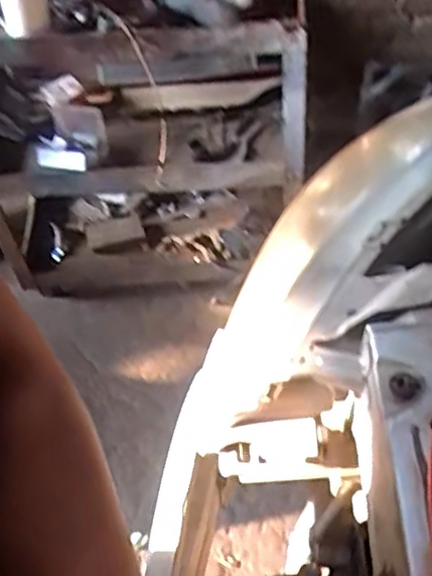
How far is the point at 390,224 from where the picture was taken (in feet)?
1.954

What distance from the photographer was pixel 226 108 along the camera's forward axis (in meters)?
1.624

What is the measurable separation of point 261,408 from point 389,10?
1.558 m

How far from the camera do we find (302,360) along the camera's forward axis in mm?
579

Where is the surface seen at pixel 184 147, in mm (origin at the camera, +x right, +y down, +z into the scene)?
(-69, -311, 1586)

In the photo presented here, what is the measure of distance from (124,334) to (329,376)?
1213 mm

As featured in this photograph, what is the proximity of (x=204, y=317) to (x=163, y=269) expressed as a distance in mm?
176

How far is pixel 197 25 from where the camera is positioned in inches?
48.83

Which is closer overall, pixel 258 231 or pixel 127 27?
pixel 127 27

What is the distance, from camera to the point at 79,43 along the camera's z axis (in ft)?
4.254

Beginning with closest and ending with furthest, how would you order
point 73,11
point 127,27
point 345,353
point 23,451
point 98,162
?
point 23,451 < point 345,353 < point 127,27 < point 73,11 < point 98,162

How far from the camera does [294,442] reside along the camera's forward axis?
62.6 centimetres

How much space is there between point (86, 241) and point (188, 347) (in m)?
0.406

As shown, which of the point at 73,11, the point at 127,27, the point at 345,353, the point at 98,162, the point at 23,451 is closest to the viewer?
the point at 23,451

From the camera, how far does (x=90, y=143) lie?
1556mm

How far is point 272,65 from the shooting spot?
1682 mm

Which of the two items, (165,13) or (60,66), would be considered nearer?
(165,13)

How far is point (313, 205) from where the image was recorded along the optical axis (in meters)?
0.675

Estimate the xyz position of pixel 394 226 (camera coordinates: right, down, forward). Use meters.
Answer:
(0.156, -0.053, 0.594)

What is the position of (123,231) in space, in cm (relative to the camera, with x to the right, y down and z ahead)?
(-25.0, -14.8, 188.3)

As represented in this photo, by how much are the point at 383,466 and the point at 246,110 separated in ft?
4.106

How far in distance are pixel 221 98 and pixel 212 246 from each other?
38.4cm

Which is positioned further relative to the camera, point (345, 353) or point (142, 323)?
point (142, 323)
